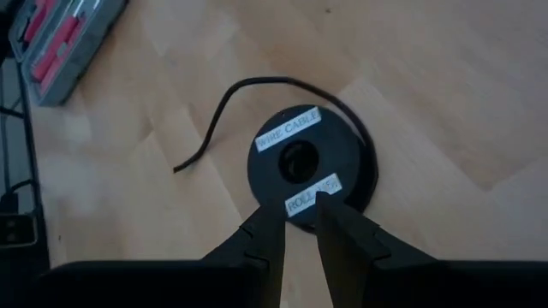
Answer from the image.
How far and in which direction is the black labelled disc from the gripper's fingertips? Give it as x, y, z in inches using camera axes x right, y down, z forward.
Answer: 0.4, -0.7, 2.1
